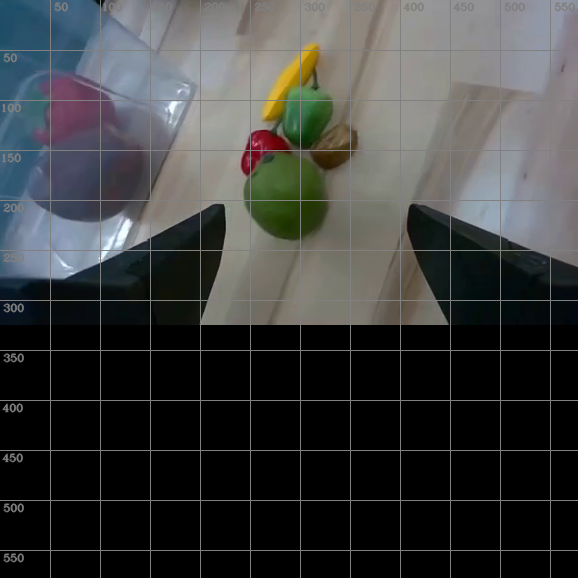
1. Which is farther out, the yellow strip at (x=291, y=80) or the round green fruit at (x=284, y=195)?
yellow strip
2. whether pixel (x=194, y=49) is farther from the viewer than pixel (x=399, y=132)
yes
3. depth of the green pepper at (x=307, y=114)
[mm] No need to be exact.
177
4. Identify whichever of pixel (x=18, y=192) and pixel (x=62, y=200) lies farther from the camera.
pixel (x=62, y=200)
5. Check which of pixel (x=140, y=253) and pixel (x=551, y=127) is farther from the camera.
pixel (x=551, y=127)
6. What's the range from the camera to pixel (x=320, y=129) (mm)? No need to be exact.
187
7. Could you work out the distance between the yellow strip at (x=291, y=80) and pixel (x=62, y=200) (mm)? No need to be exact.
173
